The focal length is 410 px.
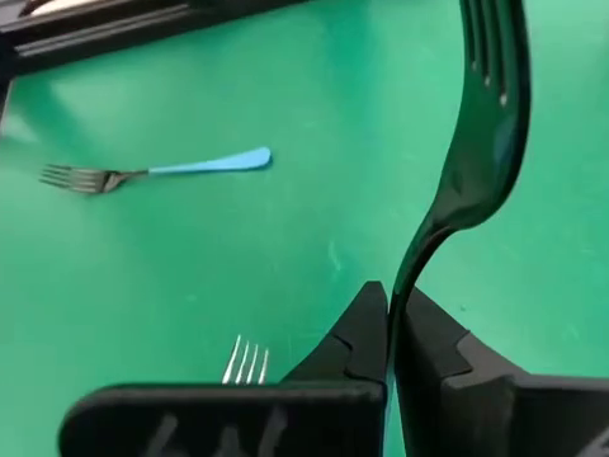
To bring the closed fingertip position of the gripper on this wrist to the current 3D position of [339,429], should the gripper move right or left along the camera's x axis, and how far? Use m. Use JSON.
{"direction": "left", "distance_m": 0.018}

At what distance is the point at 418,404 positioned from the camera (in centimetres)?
7.0

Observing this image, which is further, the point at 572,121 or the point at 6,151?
the point at 6,151

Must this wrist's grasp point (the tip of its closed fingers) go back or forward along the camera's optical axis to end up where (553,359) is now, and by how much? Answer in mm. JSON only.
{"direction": "forward", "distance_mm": 103}

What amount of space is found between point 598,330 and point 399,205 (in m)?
0.139

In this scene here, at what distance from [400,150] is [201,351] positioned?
0.195m

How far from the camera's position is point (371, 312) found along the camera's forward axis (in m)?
0.084

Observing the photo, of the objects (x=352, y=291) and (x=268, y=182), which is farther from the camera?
(x=268, y=182)

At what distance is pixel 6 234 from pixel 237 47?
9.91 inches

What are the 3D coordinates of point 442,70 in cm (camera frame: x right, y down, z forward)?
(11.9, -13.6, 34.3)

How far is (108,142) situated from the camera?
36.2 cm

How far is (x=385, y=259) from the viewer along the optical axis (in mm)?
260

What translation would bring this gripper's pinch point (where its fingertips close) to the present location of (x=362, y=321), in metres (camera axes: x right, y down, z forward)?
(-0.010, -0.001, -0.028)

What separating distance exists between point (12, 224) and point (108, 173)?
0.079 m

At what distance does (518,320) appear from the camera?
225mm

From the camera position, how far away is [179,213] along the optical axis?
30.8 cm

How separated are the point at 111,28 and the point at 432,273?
0.400m

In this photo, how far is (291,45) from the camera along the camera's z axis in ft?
1.294

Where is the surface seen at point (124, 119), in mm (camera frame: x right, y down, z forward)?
(-156, -95, 374)

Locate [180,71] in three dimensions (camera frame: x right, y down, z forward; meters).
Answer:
(-0.115, -0.147, 0.399)

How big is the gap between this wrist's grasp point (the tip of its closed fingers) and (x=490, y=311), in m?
0.154

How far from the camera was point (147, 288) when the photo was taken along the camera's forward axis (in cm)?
28.0

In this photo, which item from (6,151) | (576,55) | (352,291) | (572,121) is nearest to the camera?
(352,291)

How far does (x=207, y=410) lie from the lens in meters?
0.035

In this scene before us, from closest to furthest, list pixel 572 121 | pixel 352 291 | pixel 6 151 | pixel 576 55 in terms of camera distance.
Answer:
pixel 352 291
pixel 572 121
pixel 576 55
pixel 6 151

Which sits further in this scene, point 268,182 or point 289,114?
point 289,114

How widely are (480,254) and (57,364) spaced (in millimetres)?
269
